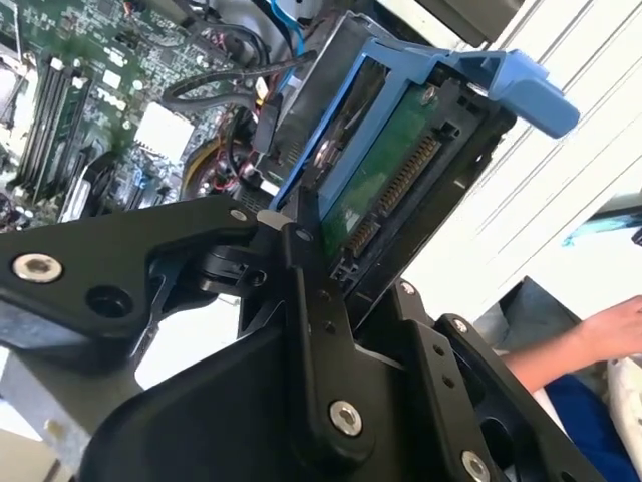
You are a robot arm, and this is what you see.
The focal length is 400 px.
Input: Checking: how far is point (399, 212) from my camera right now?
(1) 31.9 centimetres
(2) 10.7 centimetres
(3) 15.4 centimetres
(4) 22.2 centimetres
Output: 2
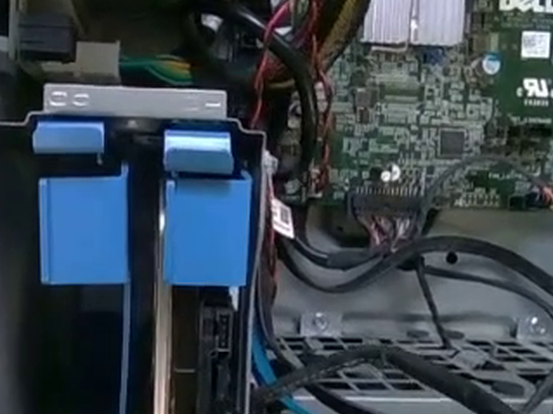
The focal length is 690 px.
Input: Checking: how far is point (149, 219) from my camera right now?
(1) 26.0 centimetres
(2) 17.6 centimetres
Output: 2
